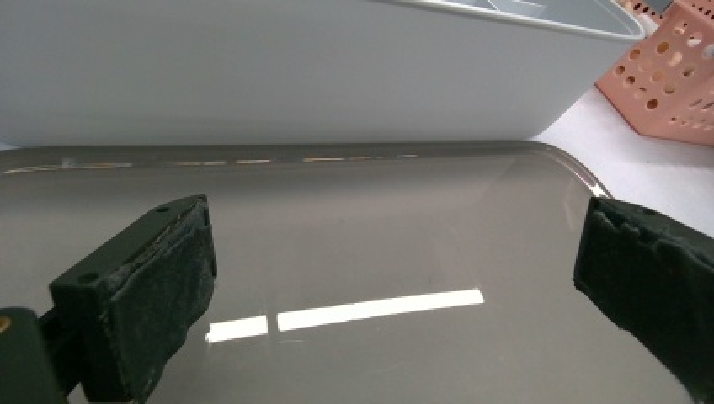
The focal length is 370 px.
Query: Compared with the point at 287,194, is the point at 191,37 closer to the camera?
Result: yes
Query: Compared with the point at 207,236, is the point at 241,202 closer to the camera?
Result: no
Query: Compared with the point at 34,127, is the point at 541,196 closer to the camera?
Result: no
Query: Estimate depth: the point at 184,53. Use millimetres.
Result: approximately 114 mm
Query: Judging from the image, how far is the point at 287,194 from the point at 34,127? Use millimetres.
Result: approximately 88 mm
Query: The point at 207,236 from the point at 184,53, distance? Use millimetres.
Result: approximately 65 mm
